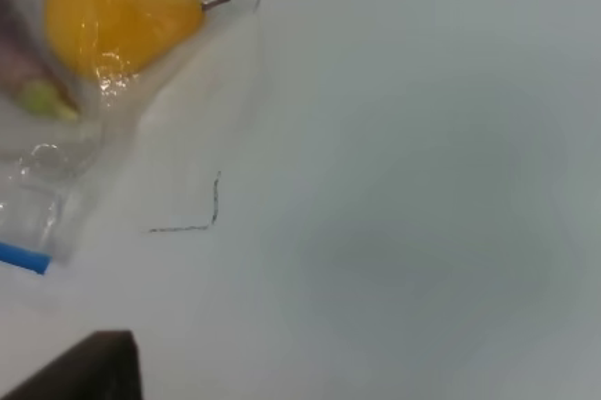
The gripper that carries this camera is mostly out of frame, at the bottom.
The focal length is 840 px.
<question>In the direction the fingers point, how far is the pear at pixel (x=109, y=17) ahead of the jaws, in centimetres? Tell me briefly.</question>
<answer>Still 40.1 centimetres.</answer>
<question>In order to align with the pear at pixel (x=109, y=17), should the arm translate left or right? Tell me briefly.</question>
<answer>I'd say left.</answer>
